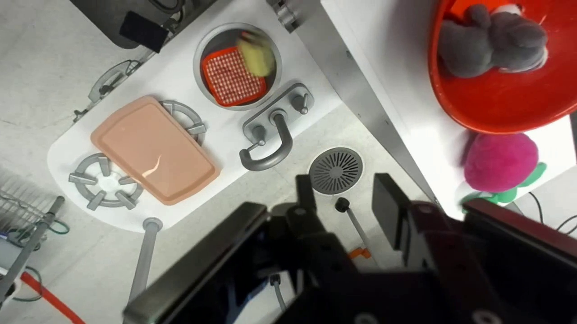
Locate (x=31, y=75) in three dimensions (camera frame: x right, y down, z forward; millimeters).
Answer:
(-764, -258, 988)

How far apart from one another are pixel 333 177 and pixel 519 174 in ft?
3.56

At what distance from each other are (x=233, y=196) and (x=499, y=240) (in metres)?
1.30

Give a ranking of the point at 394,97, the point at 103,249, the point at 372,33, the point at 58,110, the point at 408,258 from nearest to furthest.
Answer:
the point at 408,258, the point at 372,33, the point at 394,97, the point at 58,110, the point at 103,249

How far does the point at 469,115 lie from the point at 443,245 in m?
0.18

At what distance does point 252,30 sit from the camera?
0.59 metres

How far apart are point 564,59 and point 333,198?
1.20m

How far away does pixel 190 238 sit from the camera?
1447mm

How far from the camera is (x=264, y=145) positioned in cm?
65.0

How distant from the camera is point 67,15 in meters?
0.93

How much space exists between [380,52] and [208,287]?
21.8 centimetres

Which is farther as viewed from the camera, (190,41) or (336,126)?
(336,126)

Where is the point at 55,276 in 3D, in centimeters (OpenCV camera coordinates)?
(-98.3, 48.5, 140.2)

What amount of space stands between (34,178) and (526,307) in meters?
1.42

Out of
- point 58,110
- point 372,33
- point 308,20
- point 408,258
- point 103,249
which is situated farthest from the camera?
point 103,249

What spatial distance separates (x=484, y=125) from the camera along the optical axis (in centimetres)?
24.4

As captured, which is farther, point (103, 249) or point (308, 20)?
point (103, 249)

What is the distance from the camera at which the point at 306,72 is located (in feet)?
2.11

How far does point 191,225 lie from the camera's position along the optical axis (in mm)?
1414

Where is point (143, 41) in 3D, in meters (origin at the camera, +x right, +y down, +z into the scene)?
(-0.144, -0.120, 0.330)

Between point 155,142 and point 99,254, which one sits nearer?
point 155,142

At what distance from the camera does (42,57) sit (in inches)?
38.11

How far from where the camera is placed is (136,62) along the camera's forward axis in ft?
2.07
